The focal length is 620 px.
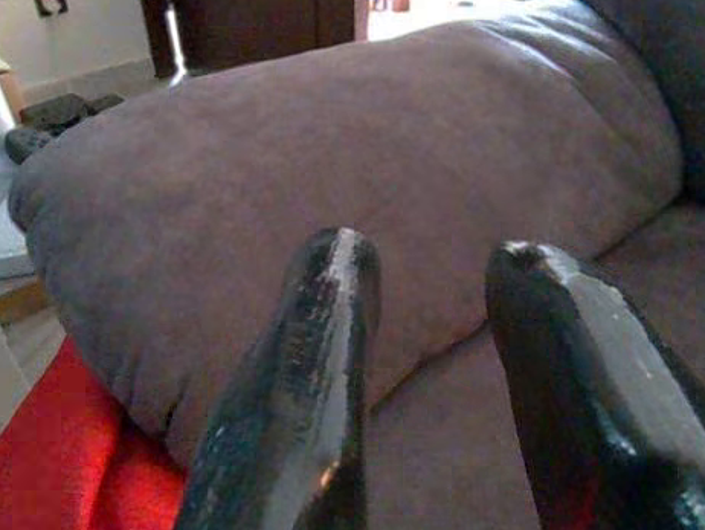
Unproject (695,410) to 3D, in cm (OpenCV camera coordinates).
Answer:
(3.4, 1.4, 6.1)

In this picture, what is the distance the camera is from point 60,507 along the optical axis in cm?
32.0

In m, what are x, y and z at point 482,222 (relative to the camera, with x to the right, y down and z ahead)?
(0.089, -0.029, 0.416)

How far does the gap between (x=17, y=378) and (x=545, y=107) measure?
0.691 m

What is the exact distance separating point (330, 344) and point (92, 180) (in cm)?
32.7

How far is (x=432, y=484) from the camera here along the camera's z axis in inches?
13.32

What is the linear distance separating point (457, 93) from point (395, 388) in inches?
8.83

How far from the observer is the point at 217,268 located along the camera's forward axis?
32.8cm

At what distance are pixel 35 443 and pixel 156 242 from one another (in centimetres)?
16.1

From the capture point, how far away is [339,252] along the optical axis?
88 millimetres

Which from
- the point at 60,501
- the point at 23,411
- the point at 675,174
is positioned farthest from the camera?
the point at 675,174

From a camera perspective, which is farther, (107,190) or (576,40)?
(576,40)

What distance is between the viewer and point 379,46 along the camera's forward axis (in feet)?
1.644

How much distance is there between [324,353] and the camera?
6.6cm

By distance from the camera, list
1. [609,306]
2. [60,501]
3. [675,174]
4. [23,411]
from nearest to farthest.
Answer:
[609,306], [60,501], [23,411], [675,174]

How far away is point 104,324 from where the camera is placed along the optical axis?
32.8 cm

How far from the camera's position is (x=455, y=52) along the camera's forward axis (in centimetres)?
50.2

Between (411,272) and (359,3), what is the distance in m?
0.908

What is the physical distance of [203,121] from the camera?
0.387 metres

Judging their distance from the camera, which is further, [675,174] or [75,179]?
[675,174]

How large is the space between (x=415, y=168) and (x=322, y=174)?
0.219 feet

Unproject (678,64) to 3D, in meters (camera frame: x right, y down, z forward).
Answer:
(0.304, -0.186, 0.560)

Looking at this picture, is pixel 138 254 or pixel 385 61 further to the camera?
pixel 385 61
